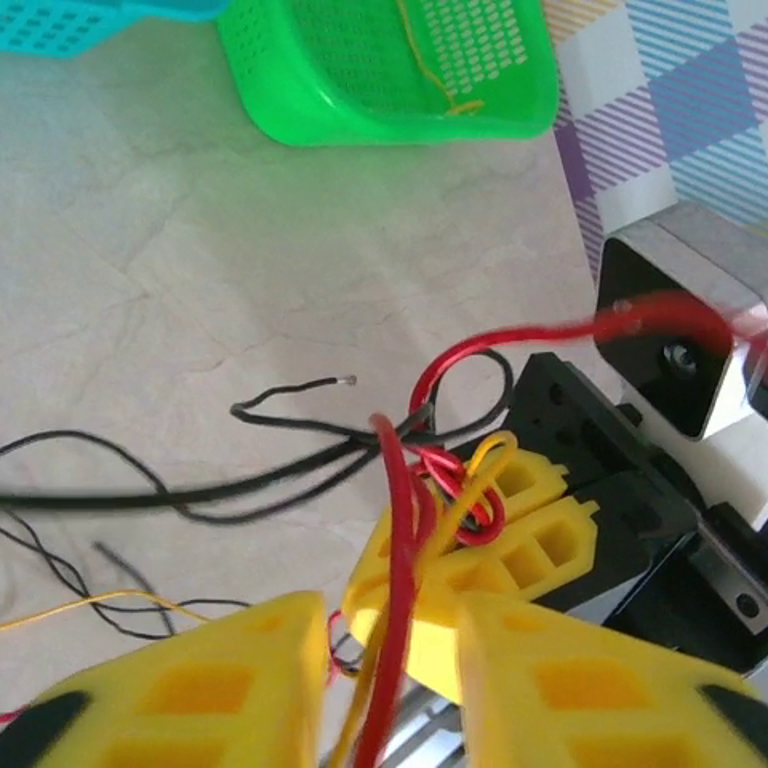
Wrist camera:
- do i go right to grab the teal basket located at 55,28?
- No
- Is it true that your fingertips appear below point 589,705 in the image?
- No
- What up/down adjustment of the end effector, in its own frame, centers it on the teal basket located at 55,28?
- Up: 9.5 centimeters
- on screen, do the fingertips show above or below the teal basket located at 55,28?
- Below
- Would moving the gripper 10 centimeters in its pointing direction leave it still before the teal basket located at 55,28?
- Yes
